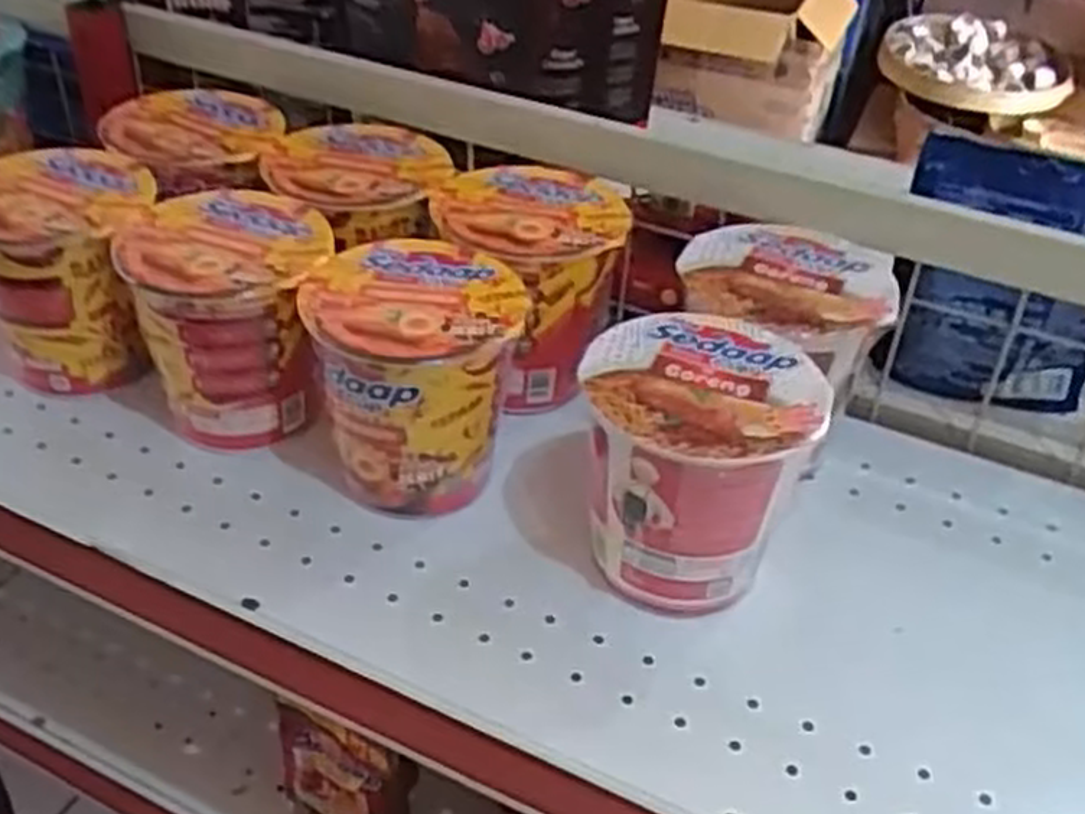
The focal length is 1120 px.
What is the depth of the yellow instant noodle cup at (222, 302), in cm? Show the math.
Edges: (222, 189), (222, 448)
Real size ≈ 13.8 cm
Size in pixels = 448 - 189 = 259 px
Depth = focal length · real size / size in pixels = 1120 · 13.8 / 259 = 59.7 cm
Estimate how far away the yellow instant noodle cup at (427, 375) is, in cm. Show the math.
Edges: (413, 238), (413, 515)
Real size ≈ 14.1 cm
Size in pixels = 515 - 238 = 277 px
Depth = focal length · real size / size in pixels = 1120 · 14.1 / 277 = 57.0 cm
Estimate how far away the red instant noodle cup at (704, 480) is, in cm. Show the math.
Edges: (704, 313), (704, 613)
Real size ≈ 14.1 cm
Size in pixels = 613 - 313 = 300 px
Depth = focal length · real size / size in pixels = 1120 · 14.1 / 300 = 52.6 cm
